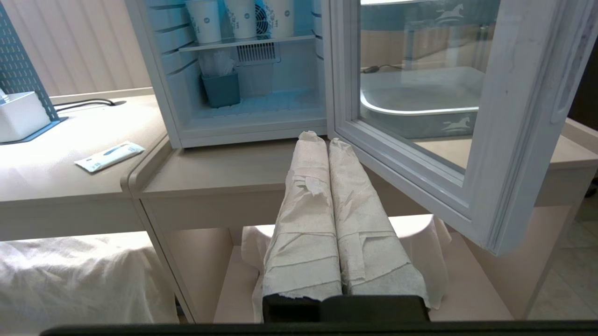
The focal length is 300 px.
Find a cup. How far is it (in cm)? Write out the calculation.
Pixel: (204, 24)
Edges: (191, 22), (219, 19)
Apparent span = √((219 - 191)² + (22 - 19)²) = 28 px
Real span ≈ 6.0 cm
Distance = focal length · real span / apparent span = 300 · 6.0 / 28 = 64.3 cm
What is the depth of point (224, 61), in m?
0.71
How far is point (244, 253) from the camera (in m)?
0.90
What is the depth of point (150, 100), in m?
1.06
